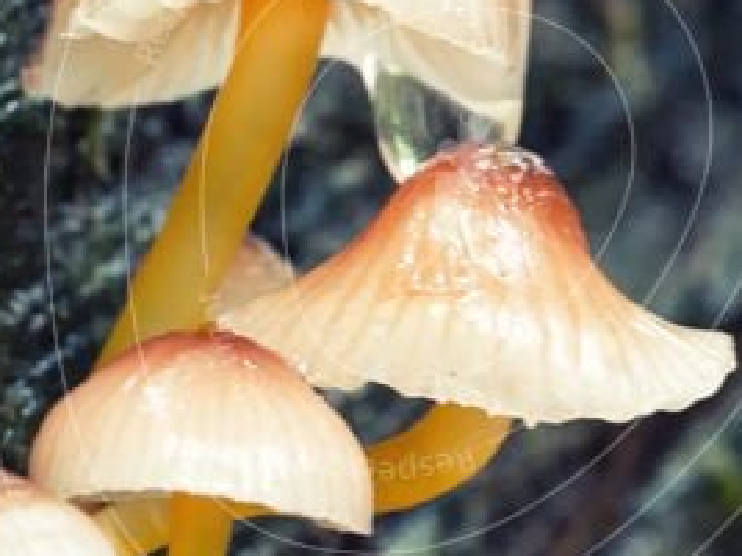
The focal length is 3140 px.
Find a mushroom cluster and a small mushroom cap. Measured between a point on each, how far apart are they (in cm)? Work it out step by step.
Mushroom cluster: at (233, 308), depth ≈ 13.3 cm
Small mushroom cap: at (488, 305), depth ≈ 12.7 cm
Difference across the image ≈ 1.1 cm
Depth difference = 13.3 − 12.7 = 0.6 cm
Straight-line distance = √(difference across the image² + depth difference²) = √(1.1² + 0.6²) = 1.3 cm
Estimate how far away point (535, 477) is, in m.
0.172
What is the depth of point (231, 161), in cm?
13.2
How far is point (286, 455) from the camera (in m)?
0.120
